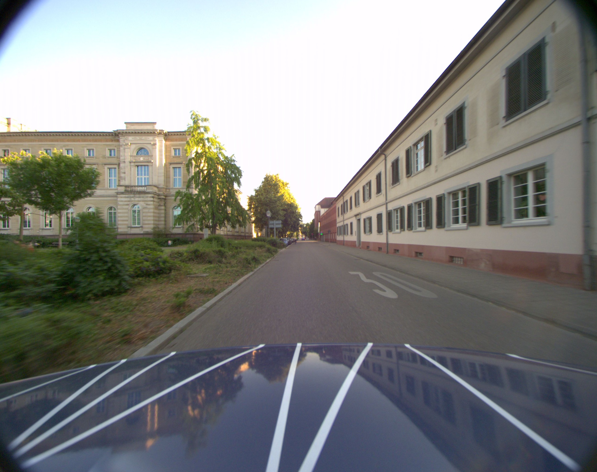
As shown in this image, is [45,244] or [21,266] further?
[45,244]

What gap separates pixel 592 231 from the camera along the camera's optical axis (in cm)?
482

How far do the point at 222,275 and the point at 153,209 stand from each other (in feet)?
101

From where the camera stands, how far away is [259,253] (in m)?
15.2

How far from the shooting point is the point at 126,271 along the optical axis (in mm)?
5189

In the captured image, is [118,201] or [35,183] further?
[118,201]

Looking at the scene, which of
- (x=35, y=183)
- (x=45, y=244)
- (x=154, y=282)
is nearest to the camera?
(x=154, y=282)

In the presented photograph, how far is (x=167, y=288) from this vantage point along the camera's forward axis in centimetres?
618

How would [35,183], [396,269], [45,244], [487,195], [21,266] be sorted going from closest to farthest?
[21,266]
[487,195]
[396,269]
[35,183]
[45,244]

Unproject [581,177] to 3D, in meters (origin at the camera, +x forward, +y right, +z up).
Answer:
(5.03, 6.76, 1.46)

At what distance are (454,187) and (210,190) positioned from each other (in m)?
29.1

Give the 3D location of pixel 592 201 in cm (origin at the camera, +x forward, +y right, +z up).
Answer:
(483, 676, 85)

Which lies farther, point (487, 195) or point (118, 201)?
point (118, 201)

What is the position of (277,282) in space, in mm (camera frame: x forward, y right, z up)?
(7724, -828, -1642)

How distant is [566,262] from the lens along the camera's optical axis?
531 cm

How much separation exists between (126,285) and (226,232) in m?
45.7

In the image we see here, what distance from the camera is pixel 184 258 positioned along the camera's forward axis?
1008 cm

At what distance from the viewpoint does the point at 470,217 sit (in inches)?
324

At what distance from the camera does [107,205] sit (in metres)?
33.2

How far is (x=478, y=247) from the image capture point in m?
7.99

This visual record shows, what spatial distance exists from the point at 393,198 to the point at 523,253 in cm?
951

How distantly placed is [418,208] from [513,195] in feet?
18.5

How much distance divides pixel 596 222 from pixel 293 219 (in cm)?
4917
